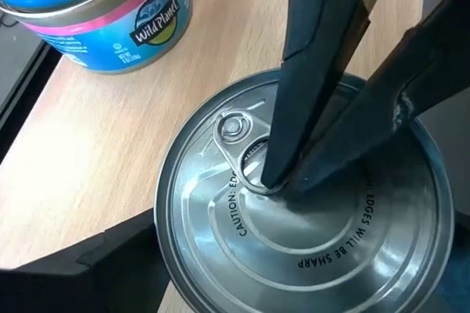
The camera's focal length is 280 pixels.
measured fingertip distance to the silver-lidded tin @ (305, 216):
34 millimeters
